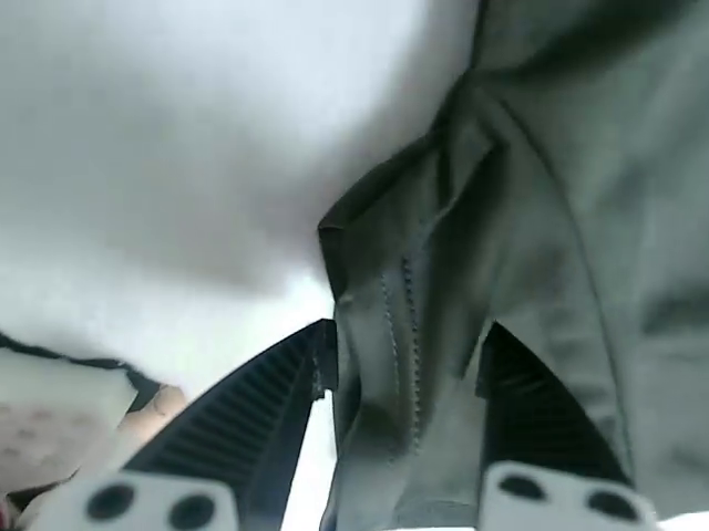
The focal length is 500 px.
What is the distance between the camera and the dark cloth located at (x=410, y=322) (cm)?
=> 13.8 centimeters
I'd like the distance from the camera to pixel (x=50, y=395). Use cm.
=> 13.7 centimeters
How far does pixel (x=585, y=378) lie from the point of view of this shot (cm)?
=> 15.0 centimeters
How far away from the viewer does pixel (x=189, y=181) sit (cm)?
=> 12.4 centimeters
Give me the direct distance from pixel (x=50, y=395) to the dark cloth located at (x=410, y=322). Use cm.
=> 10.0 centimeters
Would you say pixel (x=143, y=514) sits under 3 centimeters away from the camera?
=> No
